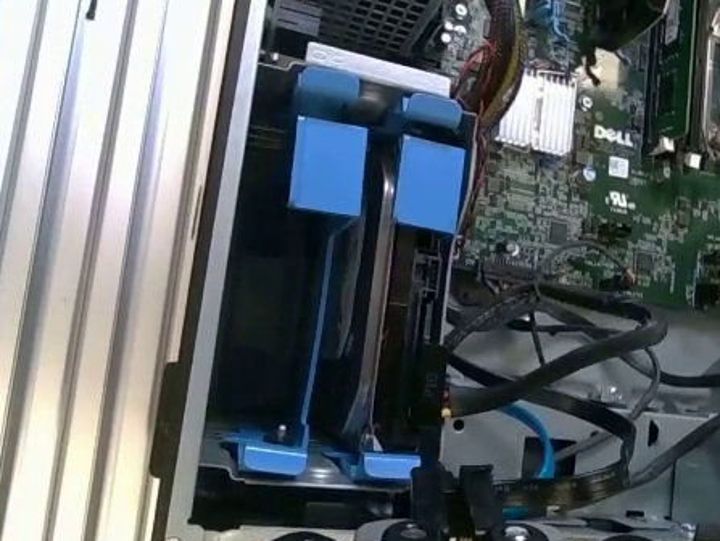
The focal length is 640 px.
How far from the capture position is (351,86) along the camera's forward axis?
181 mm

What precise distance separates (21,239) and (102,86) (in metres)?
0.086

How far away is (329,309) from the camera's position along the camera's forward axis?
21.5 centimetres

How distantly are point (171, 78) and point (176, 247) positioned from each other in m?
0.089

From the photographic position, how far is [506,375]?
0.348 meters

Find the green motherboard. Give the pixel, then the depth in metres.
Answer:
(593,210), 0.361 metres

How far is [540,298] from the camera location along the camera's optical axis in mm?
344

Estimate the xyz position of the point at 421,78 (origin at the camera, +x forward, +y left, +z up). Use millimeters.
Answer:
(193, -18, 57)

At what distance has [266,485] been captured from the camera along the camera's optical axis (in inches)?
6.66

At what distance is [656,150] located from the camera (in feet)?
1.187

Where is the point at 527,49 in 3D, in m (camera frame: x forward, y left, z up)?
(0.360, -0.095, 0.125)

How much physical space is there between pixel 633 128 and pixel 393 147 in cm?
23.9

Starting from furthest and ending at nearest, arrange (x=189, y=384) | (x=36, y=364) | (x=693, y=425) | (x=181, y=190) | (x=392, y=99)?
(x=181, y=190), (x=36, y=364), (x=693, y=425), (x=392, y=99), (x=189, y=384)

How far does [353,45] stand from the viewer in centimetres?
28.6

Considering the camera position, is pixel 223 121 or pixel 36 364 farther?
pixel 36 364

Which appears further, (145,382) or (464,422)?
(145,382)

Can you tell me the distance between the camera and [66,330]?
0.310 m

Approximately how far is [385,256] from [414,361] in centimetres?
3.2
